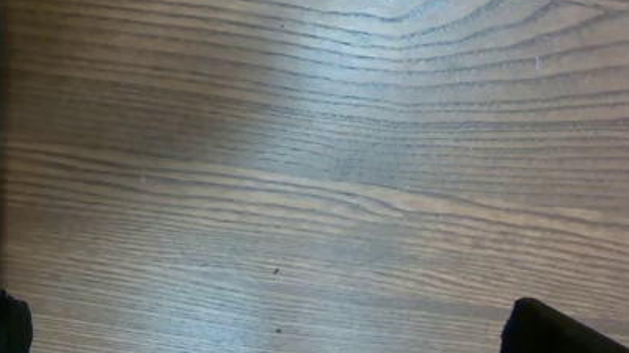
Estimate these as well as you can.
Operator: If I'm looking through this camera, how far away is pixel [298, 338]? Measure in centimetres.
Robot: 33.7 centimetres
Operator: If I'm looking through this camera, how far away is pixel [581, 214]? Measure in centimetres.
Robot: 33.7 centimetres
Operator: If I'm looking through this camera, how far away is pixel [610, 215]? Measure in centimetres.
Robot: 34.0 centimetres
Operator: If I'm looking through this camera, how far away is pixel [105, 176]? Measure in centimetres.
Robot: 28.6 centimetres
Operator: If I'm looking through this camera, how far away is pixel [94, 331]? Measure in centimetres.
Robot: 31.7 centimetres
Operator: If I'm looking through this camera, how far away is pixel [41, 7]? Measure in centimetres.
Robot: 25.2 centimetres
